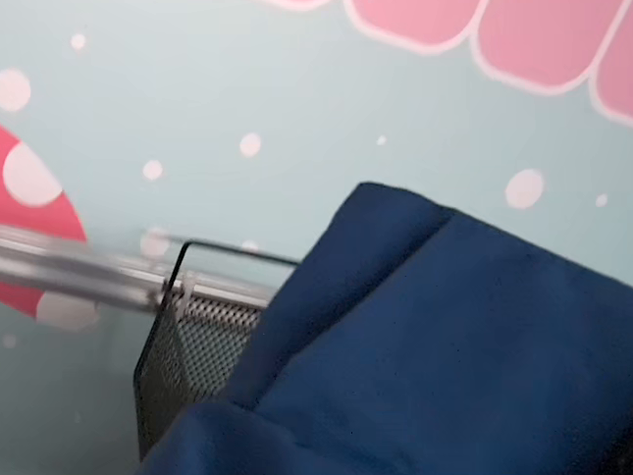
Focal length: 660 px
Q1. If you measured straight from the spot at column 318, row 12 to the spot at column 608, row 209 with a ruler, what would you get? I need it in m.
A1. Approx. 0.302 m.

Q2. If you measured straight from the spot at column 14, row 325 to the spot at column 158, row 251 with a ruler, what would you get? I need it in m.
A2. Approx. 0.128 m.

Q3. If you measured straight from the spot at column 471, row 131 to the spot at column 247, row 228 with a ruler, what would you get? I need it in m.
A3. Approx. 0.183 m.

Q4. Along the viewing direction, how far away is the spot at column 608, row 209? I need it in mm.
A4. Approx. 643 mm.

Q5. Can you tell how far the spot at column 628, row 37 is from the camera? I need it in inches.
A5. Approx. 23.1 in.

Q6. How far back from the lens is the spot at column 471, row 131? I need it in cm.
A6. Approx. 57.0 cm.

